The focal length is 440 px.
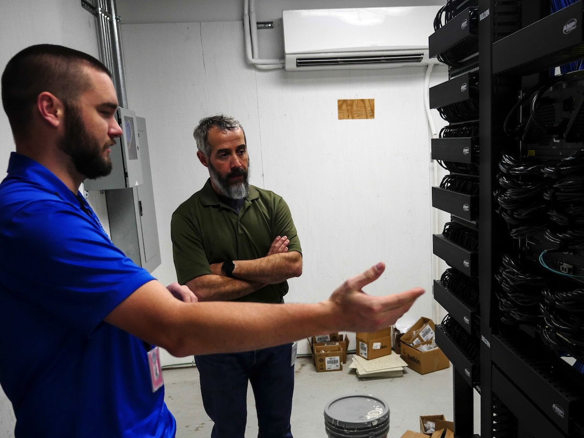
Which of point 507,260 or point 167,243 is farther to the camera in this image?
point 167,243

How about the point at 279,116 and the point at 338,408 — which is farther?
the point at 279,116

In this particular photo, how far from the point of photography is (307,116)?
3703 mm

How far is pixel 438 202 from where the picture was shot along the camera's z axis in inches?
72.4

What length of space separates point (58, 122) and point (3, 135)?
1.38 metres

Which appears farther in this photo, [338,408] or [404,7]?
[404,7]

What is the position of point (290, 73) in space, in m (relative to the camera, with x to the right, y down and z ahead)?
(-0.01, -1.19, 3.65)

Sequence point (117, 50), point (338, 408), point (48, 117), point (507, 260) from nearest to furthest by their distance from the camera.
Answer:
point (48, 117)
point (507, 260)
point (338, 408)
point (117, 50)

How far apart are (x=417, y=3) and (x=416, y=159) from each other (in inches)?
50.0

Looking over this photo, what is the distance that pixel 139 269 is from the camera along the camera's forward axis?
2.82 ft

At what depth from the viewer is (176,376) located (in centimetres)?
366

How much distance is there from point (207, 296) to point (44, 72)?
1.17 metres

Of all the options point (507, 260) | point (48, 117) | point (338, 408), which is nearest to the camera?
point (48, 117)

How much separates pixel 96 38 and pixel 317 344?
2891 mm

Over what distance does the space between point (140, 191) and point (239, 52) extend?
1392 mm

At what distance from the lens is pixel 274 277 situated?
1922 mm

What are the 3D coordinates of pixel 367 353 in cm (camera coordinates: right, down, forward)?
(61, 108, 357)

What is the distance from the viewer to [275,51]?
3.60 m

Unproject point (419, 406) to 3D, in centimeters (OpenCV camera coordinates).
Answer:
(85, 126, 297)

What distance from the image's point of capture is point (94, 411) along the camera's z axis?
3.05 ft

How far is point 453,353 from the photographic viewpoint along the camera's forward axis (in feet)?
5.88

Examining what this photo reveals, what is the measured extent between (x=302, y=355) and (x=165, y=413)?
2.85 meters

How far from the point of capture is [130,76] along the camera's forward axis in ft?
11.7
